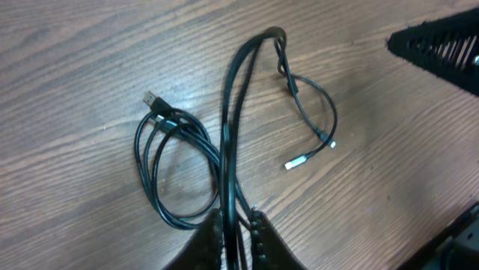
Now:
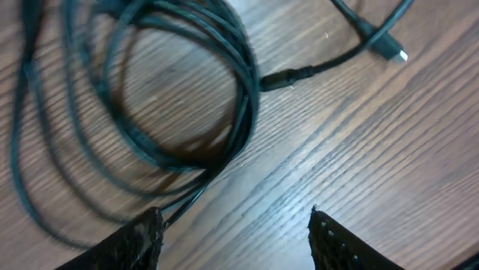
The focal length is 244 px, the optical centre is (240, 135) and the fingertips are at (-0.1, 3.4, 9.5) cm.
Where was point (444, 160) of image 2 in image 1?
[324, 243]
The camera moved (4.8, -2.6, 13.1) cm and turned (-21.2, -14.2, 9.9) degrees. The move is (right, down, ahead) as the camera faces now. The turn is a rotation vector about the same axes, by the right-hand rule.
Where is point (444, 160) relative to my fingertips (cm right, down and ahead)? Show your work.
In image 1: (324, 243)
Lens distortion: small
Without the rotation = (324, 243) rotated by (21.2, 14.2, -9.9) degrees = (400, 132)
Parallax in x = 400 - 444 = -44 px
Pixels from centre = 400 - 240 = 160 px
Depth = (focal length × move right - pixels from centre × move ahead) / parallax = (244 × 4.8 - 160 × 13.1) / (-44) = (1171.2 - 2096) / (-44) = -924.8 / (-44) = 21.0 cm
Right of the camera ≈ 17.8 cm
Down from the camera ≈ 2.2 cm
From the fingertips = (right, down, depth) - fingertips = (17.8, 2.2, 21.0) - (-0.1, 3.4, 9.5) = (17.9, -1.2, 11.5) cm
Would the fingertips close on that exact spot? no
